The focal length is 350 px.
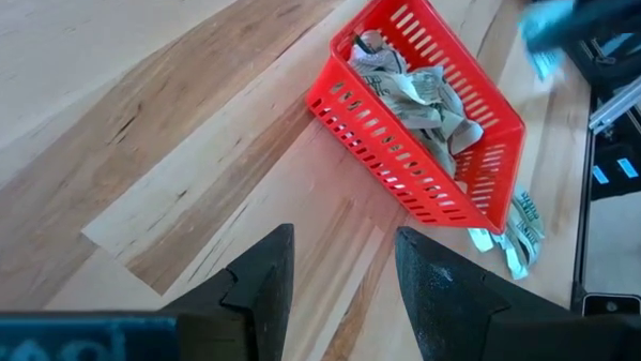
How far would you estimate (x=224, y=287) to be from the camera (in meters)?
0.066

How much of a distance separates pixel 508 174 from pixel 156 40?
0.236 m

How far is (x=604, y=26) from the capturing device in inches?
8.64

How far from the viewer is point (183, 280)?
0.160m

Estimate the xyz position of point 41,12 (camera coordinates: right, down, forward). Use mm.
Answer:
(-129, -78, 159)

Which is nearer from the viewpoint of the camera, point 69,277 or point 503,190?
point 69,277

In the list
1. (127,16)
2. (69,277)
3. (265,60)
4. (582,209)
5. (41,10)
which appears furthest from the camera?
(582,209)

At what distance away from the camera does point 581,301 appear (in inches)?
13.23

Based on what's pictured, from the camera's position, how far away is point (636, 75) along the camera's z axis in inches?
20.97

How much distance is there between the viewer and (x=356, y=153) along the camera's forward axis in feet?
0.749

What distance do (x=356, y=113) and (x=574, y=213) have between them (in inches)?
14.17

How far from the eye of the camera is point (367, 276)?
21.7 cm

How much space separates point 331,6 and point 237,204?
182mm

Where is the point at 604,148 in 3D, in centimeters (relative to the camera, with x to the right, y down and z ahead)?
(51.1, -5.8, 62.1)

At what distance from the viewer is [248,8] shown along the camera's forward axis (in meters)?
0.227

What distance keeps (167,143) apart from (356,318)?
0.145 m

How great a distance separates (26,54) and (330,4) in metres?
0.201

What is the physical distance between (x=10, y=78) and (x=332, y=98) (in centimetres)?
14.9

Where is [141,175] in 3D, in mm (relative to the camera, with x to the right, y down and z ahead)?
(-85, -3, 163)

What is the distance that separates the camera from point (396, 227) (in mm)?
243

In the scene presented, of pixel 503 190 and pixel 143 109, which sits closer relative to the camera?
pixel 143 109

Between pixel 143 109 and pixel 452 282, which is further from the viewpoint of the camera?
pixel 143 109

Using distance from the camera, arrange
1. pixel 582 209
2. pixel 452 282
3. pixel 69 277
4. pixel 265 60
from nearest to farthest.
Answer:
pixel 452 282, pixel 69 277, pixel 265 60, pixel 582 209
